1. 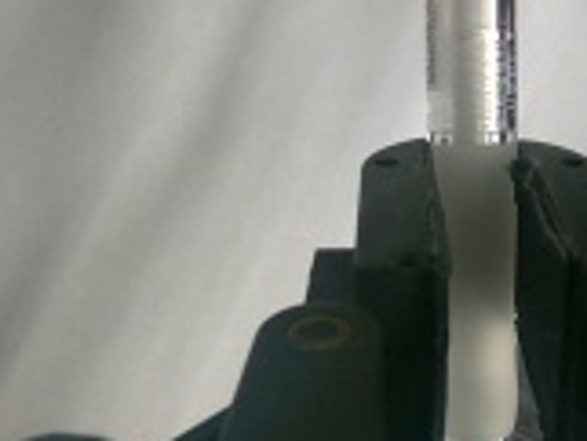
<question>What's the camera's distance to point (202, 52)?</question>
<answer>12.4 cm.</answer>
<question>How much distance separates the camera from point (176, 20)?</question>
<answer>The camera is 11.7 cm from point (176, 20).</answer>
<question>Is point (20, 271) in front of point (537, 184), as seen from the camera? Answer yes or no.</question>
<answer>no</answer>
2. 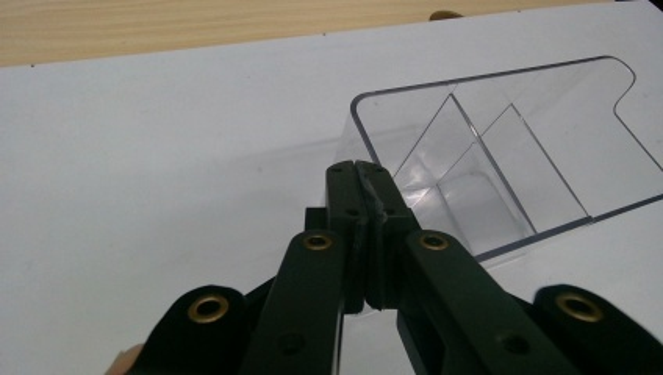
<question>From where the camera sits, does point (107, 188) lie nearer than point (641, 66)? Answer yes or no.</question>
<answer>yes</answer>
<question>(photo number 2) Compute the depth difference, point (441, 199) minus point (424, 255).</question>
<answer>Point (441, 199) is 14.7 cm farther back.</answer>
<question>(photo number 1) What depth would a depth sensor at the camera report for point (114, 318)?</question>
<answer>Roughly 13.0 cm.</answer>
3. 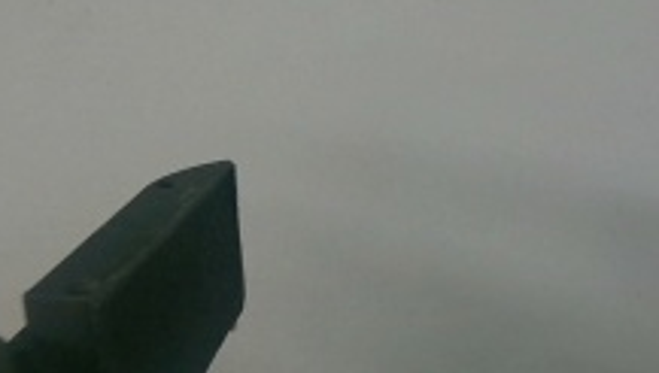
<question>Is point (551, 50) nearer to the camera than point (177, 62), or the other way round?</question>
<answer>I'd say point (551, 50).</answer>
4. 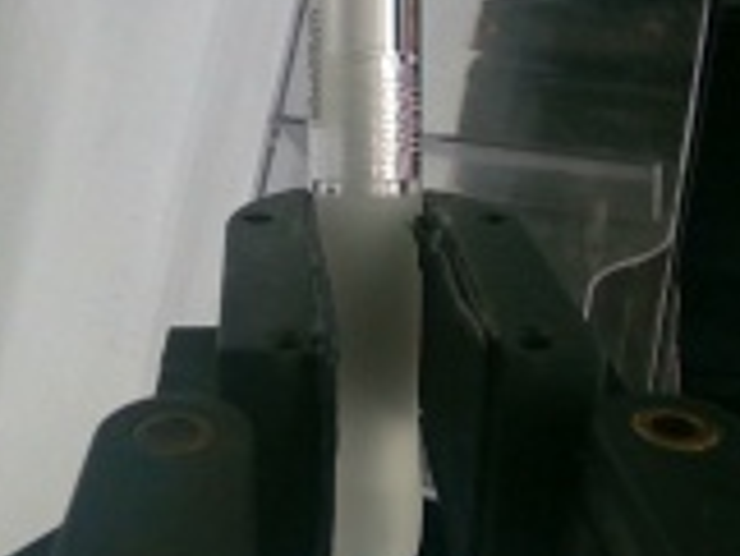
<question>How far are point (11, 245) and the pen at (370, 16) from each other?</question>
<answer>Straight line: 10.1 cm.</answer>
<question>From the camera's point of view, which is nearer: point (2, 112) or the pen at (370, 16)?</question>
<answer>the pen at (370, 16)</answer>
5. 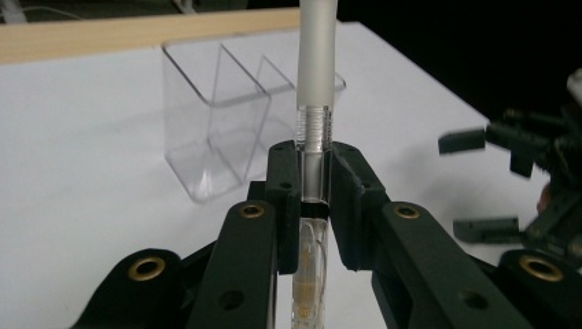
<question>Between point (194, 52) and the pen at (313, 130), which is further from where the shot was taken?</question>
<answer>My answer is point (194, 52).</answer>
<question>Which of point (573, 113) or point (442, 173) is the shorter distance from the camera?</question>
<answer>Should be point (573, 113).</answer>
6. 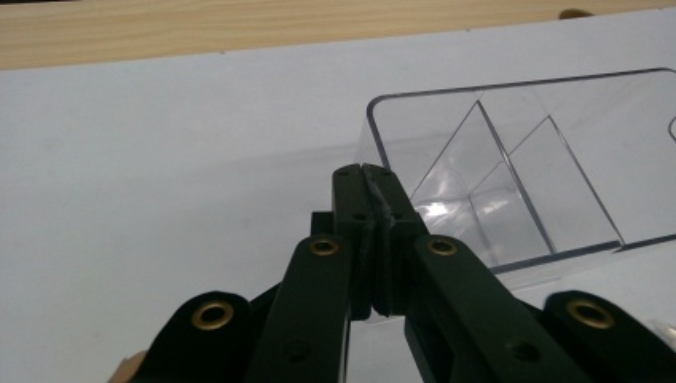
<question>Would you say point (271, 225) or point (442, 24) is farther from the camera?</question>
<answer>Point (442, 24) lies farther out.</answer>
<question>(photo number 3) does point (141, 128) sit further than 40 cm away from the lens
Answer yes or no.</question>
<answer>no</answer>
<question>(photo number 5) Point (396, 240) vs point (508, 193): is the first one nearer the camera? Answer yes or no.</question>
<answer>yes</answer>
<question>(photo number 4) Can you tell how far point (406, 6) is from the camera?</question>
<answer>Somewhere near 8.3 cm.</answer>
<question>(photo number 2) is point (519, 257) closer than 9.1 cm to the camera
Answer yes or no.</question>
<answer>no</answer>
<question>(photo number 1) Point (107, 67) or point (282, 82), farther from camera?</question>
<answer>Probably point (282, 82).</answer>
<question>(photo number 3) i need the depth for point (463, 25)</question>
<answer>Roughly 18.0 cm from the viewpoint.</answer>
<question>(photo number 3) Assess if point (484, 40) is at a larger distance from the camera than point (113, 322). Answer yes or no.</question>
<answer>yes</answer>
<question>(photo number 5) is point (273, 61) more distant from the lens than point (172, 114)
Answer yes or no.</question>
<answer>yes</answer>
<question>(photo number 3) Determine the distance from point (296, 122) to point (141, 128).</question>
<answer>Looks like 4.3 cm.</answer>
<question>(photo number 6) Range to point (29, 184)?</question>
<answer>I'd say 19.5 cm.</answer>
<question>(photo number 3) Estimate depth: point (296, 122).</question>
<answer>Point (296, 122) sits about 17.5 cm away.</answer>
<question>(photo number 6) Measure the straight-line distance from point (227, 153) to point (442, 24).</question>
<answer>They're about 23.8 cm apart.</answer>
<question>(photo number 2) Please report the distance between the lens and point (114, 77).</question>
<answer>It's 22.3 cm away.</answer>
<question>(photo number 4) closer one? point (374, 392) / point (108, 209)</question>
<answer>Point (374, 392) is closest.</answer>
